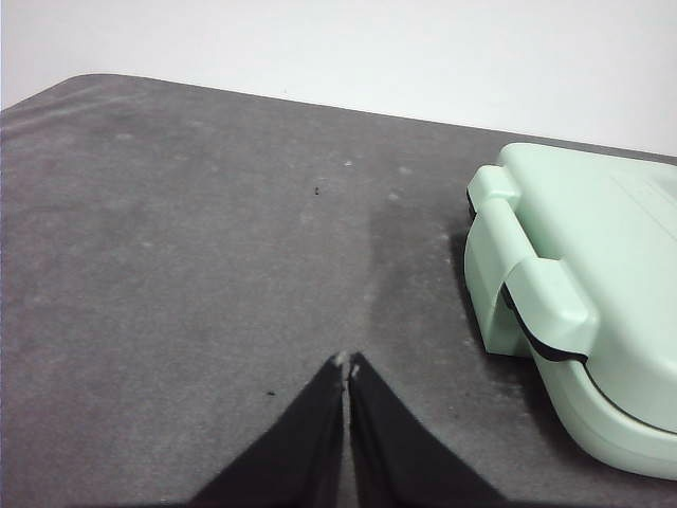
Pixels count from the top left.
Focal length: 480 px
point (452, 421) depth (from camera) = 0.26 m
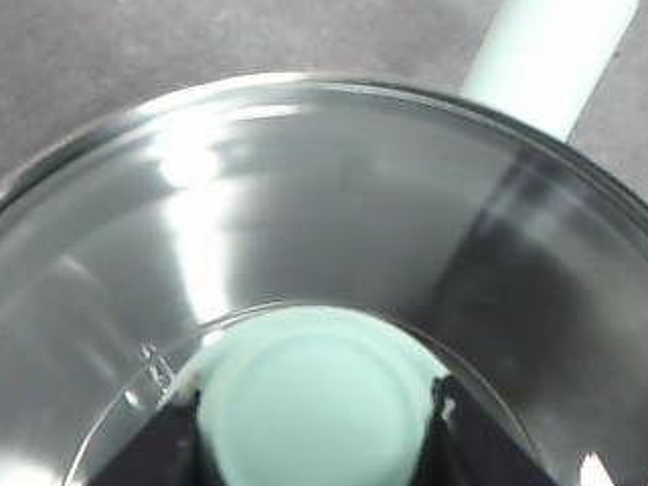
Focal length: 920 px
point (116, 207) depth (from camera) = 0.18 m
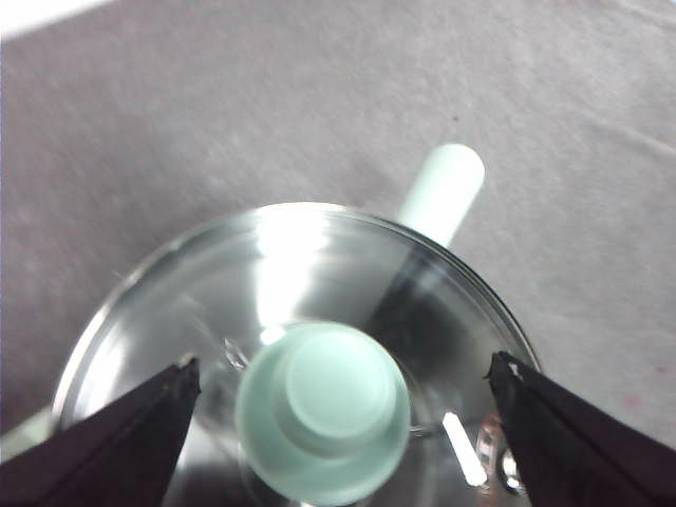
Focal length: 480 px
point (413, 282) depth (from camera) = 0.19 m
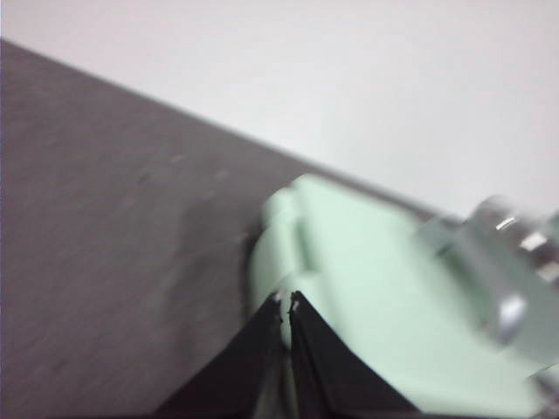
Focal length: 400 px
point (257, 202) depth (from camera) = 0.54 m
